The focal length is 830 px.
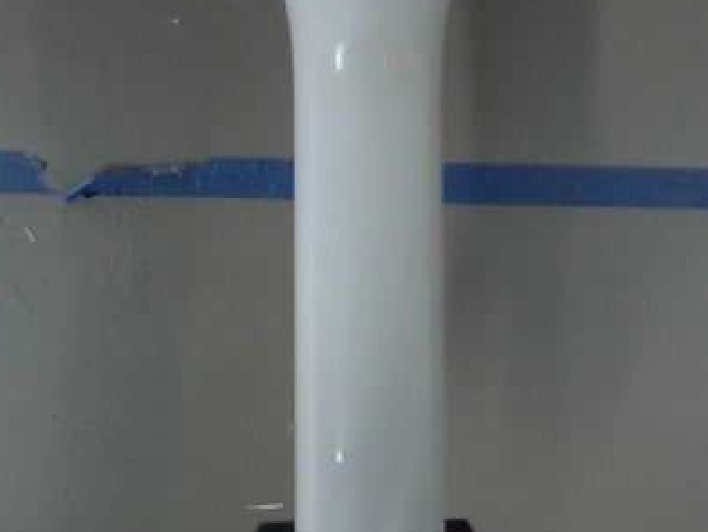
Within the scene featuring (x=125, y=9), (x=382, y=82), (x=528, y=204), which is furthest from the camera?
(x=528, y=204)

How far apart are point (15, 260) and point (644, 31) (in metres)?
0.155

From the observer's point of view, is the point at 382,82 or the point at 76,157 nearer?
the point at 382,82

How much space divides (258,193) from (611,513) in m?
0.129

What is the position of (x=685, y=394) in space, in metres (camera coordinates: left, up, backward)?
(-0.085, -0.033, -0.220)

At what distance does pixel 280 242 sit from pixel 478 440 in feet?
0.245

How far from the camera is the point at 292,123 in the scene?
0.628 ft

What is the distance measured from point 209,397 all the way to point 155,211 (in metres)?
0.050

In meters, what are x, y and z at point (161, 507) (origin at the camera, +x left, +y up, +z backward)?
(0.052, -0.065, -0.221)

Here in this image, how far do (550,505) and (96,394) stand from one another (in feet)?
0.407

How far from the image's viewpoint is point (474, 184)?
198mm

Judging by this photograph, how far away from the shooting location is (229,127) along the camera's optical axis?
0.191 meters

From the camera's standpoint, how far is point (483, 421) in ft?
0.718

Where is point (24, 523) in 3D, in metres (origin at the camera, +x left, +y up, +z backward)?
(0.089, -0.069, -0.219)

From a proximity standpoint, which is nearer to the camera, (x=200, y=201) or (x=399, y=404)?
(x=399, y=404)

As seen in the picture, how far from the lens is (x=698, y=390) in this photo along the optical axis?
22.0 cm

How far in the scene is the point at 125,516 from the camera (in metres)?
0.221

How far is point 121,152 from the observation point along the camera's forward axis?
191mm

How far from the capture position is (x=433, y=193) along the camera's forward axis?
13.6 cm

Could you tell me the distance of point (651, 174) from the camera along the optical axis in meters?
0.201

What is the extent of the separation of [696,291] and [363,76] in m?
0.120

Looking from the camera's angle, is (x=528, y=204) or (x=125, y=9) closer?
(x=125, y=9)

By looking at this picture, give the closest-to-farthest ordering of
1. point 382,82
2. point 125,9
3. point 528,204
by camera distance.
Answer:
point 382,82, point 125,9, point 528,204
